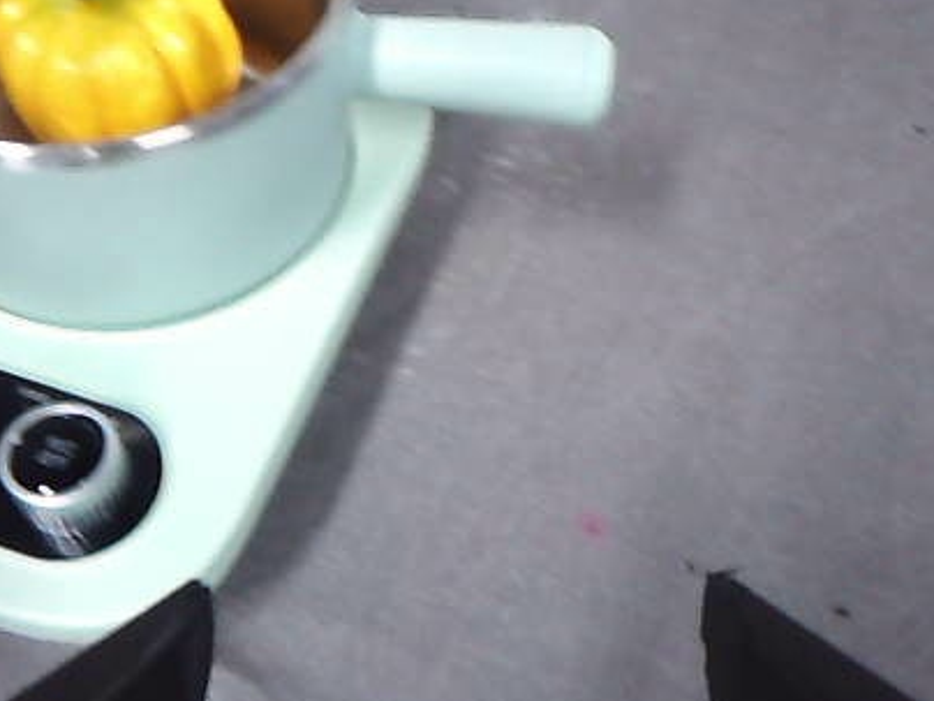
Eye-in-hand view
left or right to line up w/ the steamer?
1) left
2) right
1

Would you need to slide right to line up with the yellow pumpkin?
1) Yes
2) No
2

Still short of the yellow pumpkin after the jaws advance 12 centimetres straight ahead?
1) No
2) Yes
2

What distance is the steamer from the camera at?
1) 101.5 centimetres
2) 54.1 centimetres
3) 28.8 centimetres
3

